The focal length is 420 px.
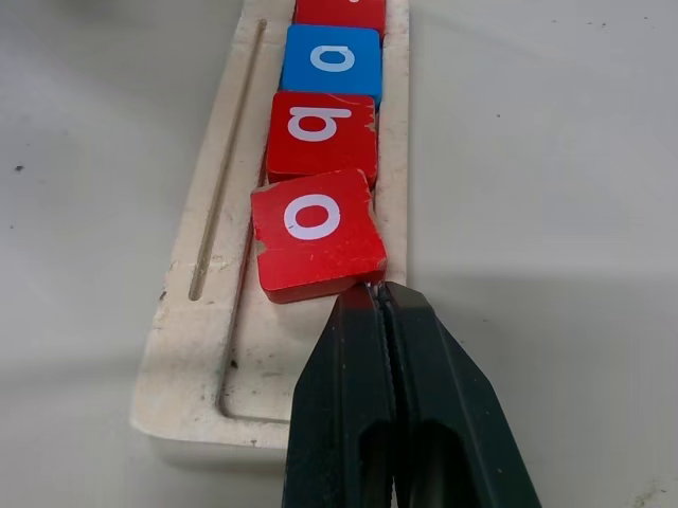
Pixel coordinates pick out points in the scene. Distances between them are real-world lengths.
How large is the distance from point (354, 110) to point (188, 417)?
9.3cm

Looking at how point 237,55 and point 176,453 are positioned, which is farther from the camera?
point 237,55

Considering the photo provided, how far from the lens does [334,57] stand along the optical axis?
13.3cm

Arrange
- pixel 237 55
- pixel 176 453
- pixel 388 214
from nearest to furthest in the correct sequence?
pixel 176 453, pixel 388 214, pixel 237 55

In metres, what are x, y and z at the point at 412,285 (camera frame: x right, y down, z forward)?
(0.021, 0.008, 0.109)

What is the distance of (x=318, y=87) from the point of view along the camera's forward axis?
12.7 centimetres

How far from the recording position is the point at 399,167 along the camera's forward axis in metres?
0.123

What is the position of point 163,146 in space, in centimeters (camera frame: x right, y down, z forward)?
(-5.2, -3.3, 12.8)

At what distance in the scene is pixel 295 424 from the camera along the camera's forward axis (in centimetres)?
6.2

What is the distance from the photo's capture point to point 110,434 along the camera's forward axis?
9.2cm

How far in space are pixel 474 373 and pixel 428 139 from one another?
85 millimetres

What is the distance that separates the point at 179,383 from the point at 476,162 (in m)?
0.104

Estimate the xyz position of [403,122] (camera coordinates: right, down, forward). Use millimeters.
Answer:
(22, -41, 130)

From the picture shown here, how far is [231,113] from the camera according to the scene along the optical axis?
0.132 metres

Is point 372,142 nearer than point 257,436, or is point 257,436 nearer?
point 257,436

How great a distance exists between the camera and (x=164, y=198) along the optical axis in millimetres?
120

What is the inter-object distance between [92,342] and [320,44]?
0.361 feet

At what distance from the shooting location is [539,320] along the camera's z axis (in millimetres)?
107

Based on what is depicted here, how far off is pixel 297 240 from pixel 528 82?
0.345ft

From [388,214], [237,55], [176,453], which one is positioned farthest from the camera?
[237,55]

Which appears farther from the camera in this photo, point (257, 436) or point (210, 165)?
point (210, 165)

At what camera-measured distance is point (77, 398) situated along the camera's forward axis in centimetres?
9.5

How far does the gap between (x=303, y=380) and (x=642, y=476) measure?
8.2 cm
